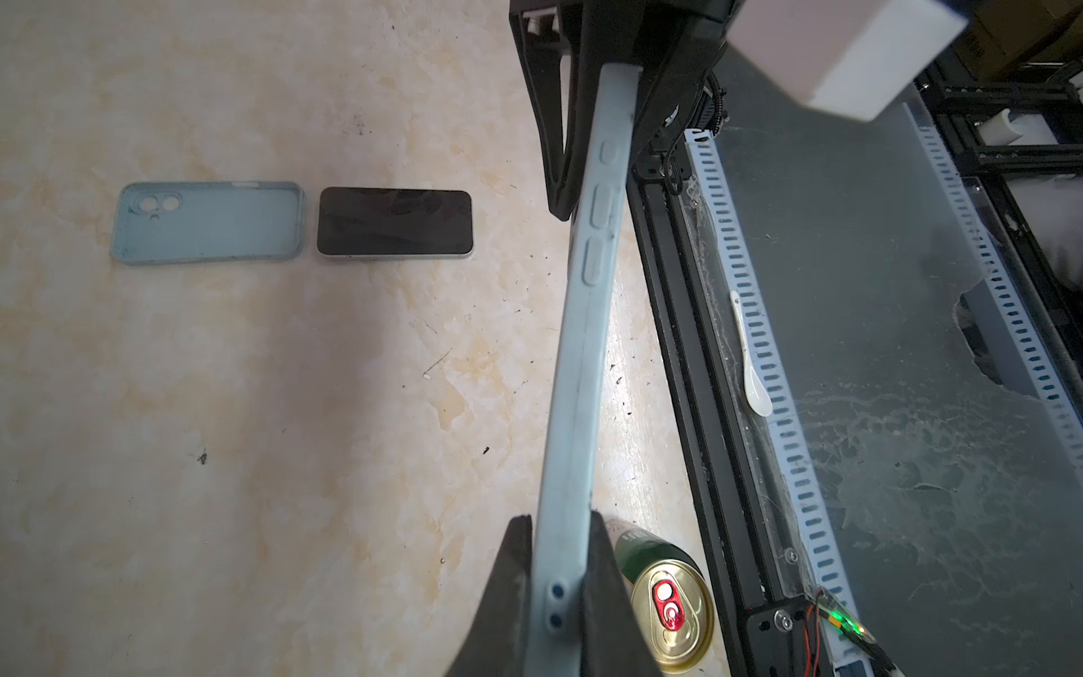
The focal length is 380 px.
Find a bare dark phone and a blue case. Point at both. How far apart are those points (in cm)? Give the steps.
Bare dark phone: pixel (374, 221), depth ~ 37.6 cm
Blue case: pixel (223, 219), depth ~ 36.0 cm
Offset across the image ~ 13.7 cm
Depth offset = 37.6 - 36.0 = 1.6 cm
Straight-line distance = sqrt(offset across the image**2 + depth offset**2) = sqrt(13.7**2 + 1.6**2) = 13.8 cm
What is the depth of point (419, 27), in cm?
46.2
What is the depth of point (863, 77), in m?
0.073
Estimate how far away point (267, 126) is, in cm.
39.5
